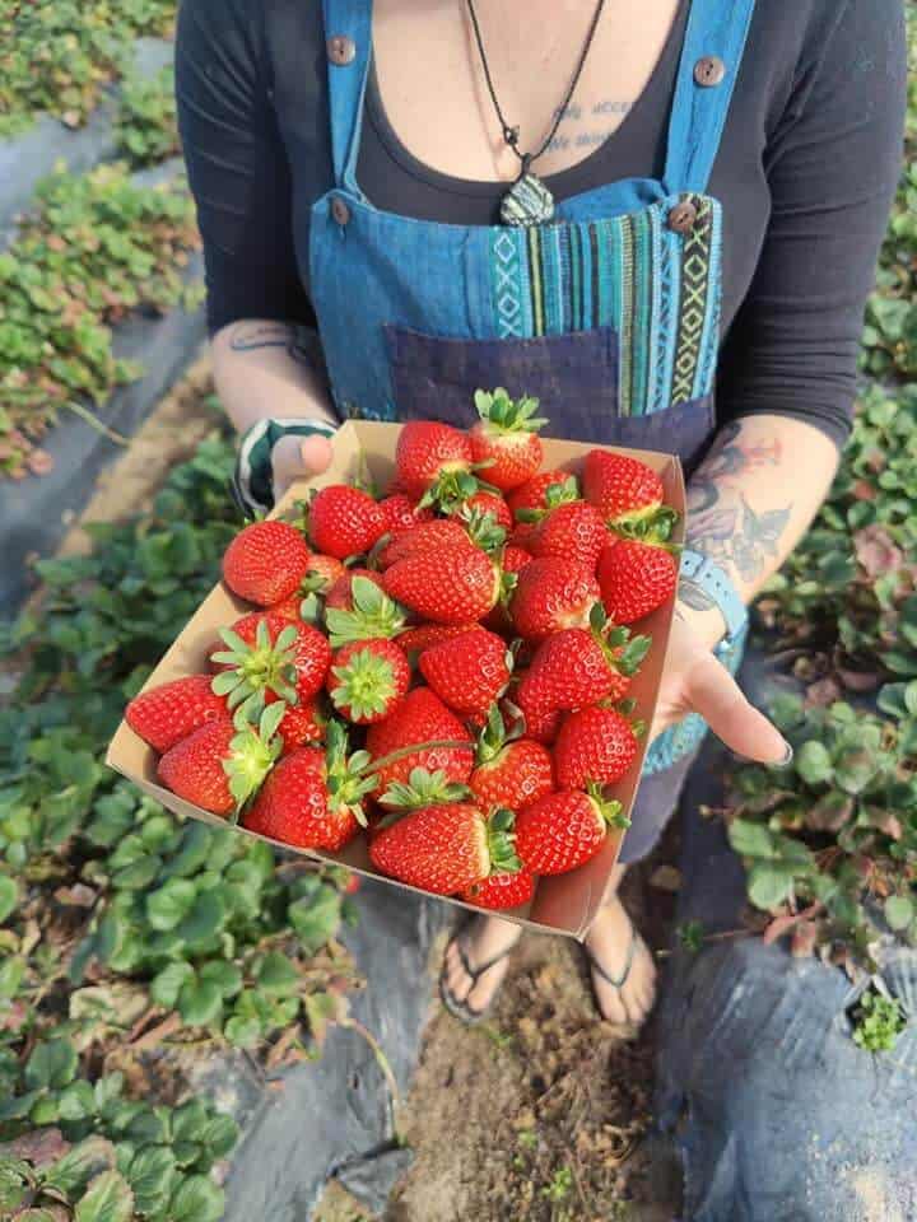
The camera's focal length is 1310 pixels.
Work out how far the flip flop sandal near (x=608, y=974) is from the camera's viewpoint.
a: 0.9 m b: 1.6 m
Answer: b: 1.6 m
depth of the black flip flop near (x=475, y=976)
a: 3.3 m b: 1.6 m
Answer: b: 1.6 m
